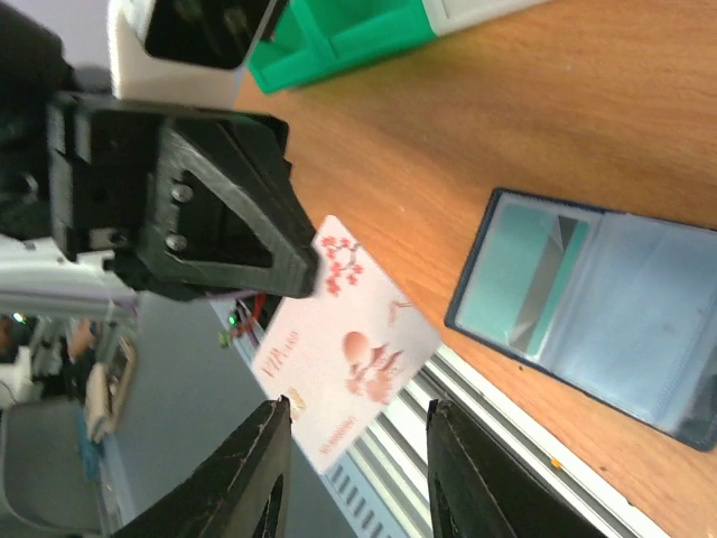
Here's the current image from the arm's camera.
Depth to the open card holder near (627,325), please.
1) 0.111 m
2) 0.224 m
2)
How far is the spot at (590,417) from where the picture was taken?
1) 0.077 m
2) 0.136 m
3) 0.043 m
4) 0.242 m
4)
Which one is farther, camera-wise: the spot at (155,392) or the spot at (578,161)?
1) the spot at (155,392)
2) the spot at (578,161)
1)
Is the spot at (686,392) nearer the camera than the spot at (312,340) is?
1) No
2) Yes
1)
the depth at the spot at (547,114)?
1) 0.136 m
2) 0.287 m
2)
